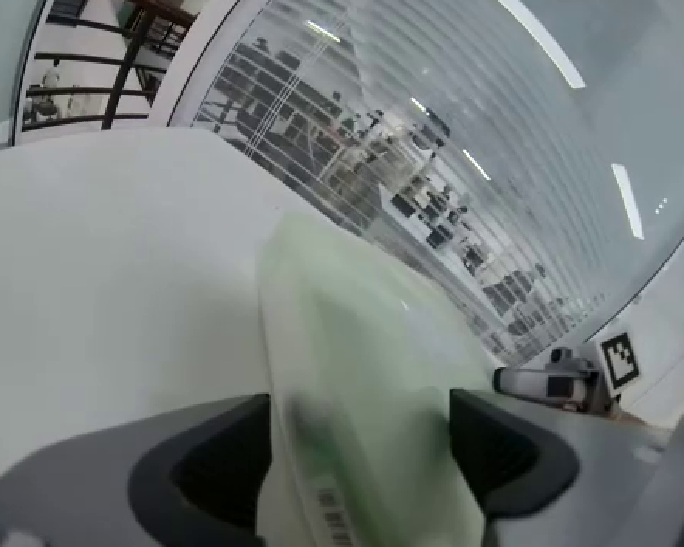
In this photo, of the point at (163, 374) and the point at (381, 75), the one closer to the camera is the point at (163, 374).
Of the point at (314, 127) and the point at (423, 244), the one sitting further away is the point at (423, 244).
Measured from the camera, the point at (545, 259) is 38.3 cm away.
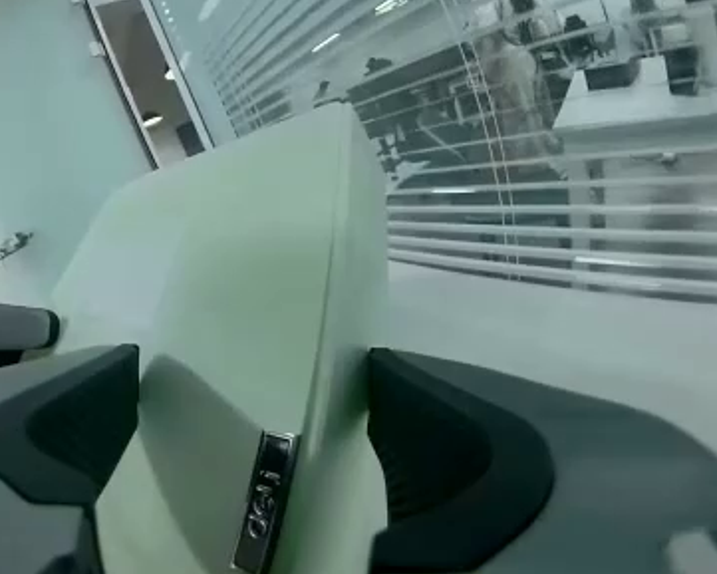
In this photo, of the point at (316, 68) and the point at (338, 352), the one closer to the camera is the point at (338, 352).
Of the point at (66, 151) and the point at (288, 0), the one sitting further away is the point at (66, 151).
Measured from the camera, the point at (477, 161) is 28.2 cm away.
